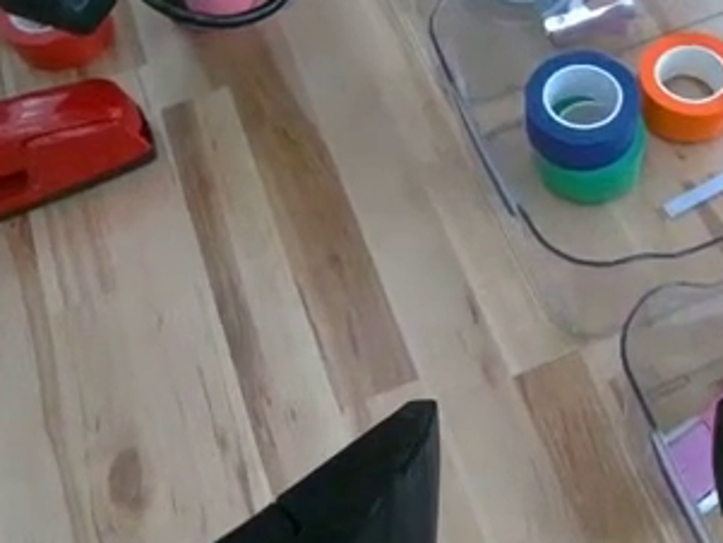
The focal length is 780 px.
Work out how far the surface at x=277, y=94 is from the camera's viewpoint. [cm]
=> 51.0
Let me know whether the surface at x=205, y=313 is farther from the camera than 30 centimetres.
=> Yep
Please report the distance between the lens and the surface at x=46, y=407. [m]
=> 0.441
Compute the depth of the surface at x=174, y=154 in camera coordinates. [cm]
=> 50.3
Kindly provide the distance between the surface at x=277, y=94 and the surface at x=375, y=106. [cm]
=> 6.3
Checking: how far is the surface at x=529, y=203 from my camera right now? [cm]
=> 44.1
